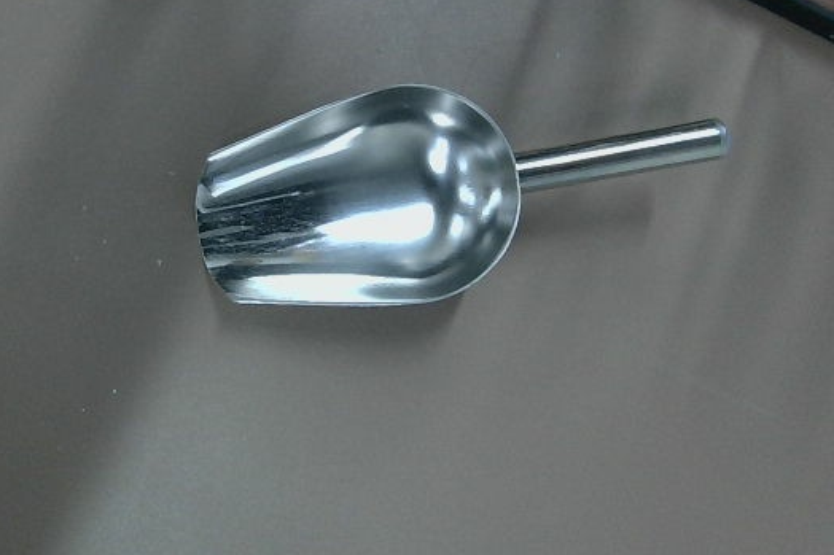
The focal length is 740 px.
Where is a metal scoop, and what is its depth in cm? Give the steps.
Pixel: (376, 199)
Opposite edges: (462, 97), (462, 290)
Size in the image = 290 - 97 = 193 px
True size ≈ 8.5 cm
Depth = focal length * true size / size in the image = 740 * 8.5 / 193 = 32.6 cm
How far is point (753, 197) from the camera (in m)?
0.379
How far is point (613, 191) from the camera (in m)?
0.372
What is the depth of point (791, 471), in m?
0.369
